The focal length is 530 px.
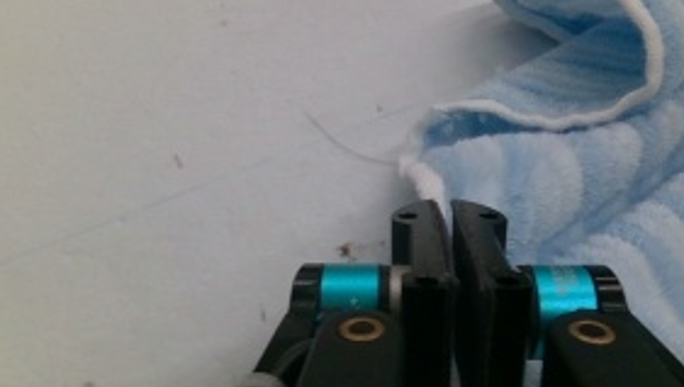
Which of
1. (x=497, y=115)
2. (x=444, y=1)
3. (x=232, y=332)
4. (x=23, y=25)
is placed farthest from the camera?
(x=444, y=1)

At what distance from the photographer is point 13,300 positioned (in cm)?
13.0

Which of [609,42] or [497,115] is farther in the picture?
[609,42]

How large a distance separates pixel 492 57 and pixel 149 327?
153 mm

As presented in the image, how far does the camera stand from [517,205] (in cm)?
12.8

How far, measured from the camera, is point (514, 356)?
0.247 ft

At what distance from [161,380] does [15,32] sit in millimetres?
145

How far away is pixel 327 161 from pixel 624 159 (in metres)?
0.085

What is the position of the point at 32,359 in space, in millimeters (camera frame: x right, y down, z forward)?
(-67, 37, 120)

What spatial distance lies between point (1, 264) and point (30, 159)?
3.5 cm

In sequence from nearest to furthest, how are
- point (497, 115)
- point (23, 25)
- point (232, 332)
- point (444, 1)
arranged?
point (232, 332) → point (497, 115) → point (23, 25) → point (444, 1)

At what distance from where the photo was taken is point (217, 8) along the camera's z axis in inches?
8.37

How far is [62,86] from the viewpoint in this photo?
17.9 cm

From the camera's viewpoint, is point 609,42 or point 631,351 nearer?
point 631,351

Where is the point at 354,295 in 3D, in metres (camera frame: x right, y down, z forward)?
(0.002, 0.016, 0.083)

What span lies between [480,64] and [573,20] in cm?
3.5

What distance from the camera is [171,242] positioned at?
141 millimetres

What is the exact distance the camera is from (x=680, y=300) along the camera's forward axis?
11.3cm

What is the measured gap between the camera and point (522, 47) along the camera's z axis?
20.7cm

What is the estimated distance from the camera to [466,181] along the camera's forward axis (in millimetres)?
131

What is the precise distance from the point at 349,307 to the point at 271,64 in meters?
0.129

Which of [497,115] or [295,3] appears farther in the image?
[295,3]

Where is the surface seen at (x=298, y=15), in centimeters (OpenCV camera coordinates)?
(-1.6, -6.9, 21.3)
